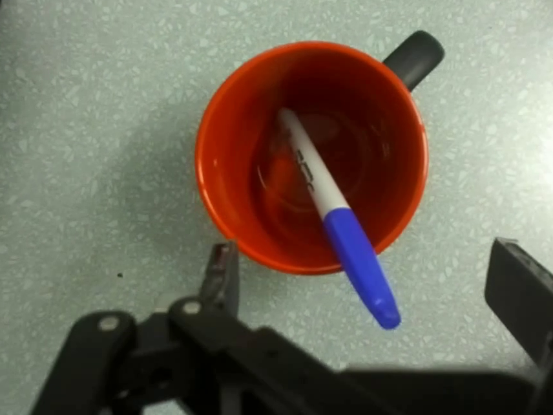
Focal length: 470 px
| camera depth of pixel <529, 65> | 0.247 m |
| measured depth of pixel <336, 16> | 0.254 m |
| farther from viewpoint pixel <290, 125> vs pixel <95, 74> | pixel <95, 74> |
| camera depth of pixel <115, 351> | 0.099 m |
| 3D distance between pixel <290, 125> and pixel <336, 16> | 0.074 m |
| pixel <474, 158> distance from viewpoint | 0.253 m |
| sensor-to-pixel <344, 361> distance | 0.267 m |
